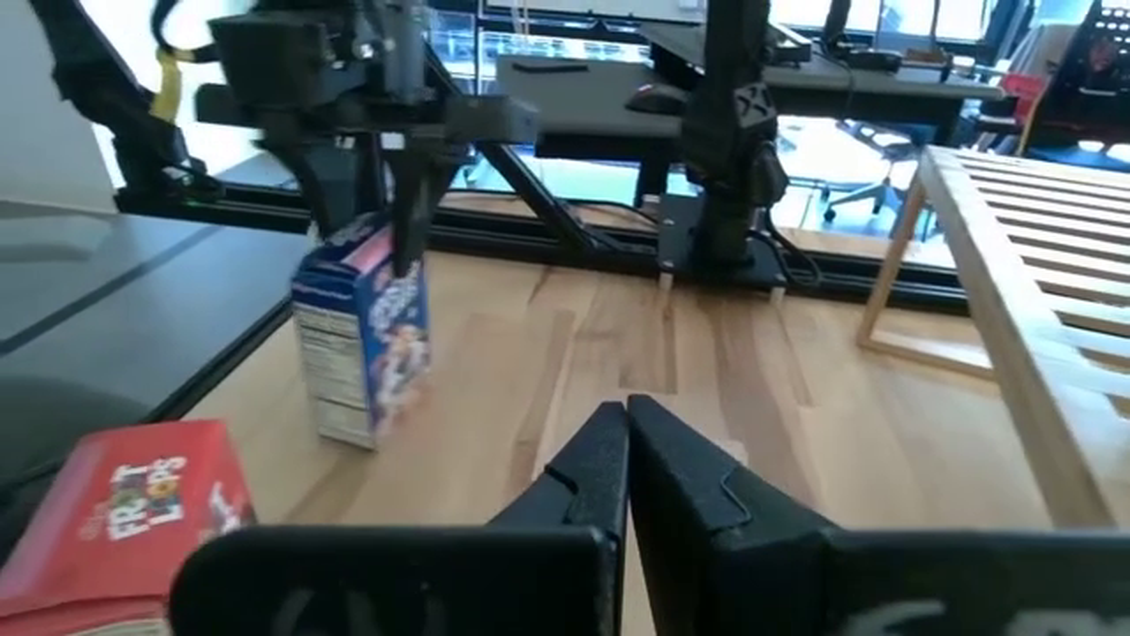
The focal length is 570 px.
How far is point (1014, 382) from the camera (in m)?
0.184
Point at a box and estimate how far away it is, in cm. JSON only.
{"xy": [359, 306], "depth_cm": 30.1}
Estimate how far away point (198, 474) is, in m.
0.174
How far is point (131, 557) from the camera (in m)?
0.149
